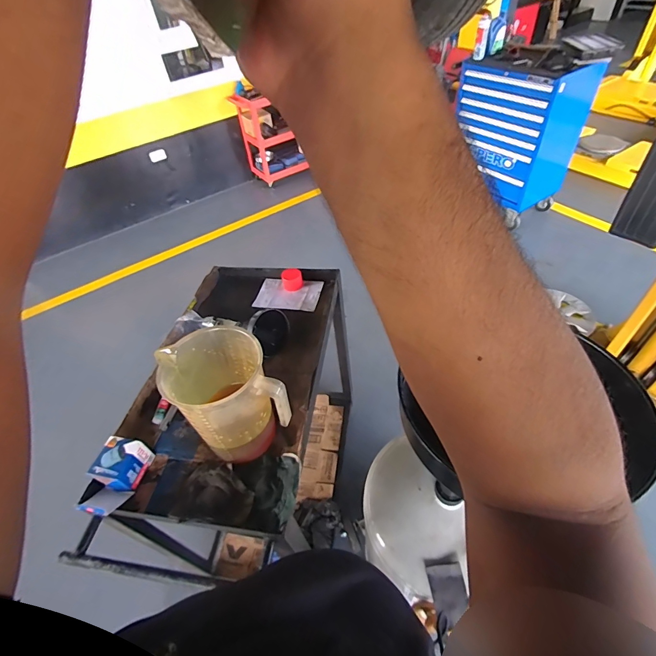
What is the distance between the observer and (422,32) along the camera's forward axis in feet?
3.46

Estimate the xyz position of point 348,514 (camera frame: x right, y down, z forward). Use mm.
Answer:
(81, 740, 1458)

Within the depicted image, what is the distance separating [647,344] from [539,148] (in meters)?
1.34

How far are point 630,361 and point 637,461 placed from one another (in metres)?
1.52

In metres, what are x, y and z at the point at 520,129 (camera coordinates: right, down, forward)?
(1.240, -1.280, 2.365)

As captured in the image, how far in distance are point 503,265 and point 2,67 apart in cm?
18.5

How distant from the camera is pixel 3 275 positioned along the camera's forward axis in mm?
151

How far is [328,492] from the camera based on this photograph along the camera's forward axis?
60.87 inches

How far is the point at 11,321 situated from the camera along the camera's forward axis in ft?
0.56

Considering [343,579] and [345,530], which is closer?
[343,579]

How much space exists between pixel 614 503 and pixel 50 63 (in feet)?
0.99

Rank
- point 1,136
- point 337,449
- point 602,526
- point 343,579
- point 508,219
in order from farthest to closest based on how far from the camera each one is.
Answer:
point 508,219
point 337,449
point 343,579
point 602,526
point 1,136

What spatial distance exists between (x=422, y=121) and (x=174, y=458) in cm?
92.9

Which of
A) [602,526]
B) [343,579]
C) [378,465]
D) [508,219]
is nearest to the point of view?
[602,526]

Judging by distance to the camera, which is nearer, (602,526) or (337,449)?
(602,526)

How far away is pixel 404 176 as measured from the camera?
13.9 centimetres

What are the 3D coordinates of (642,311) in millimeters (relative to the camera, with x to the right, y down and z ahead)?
(1354, -73, 1582)

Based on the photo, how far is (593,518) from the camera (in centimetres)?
18.6

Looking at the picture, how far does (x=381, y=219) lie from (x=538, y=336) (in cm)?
8.9

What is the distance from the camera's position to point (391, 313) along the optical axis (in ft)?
0.60

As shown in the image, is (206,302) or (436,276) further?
(206,302)

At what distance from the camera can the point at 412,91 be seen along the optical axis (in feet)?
0.42

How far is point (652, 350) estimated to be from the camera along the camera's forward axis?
161.6cm
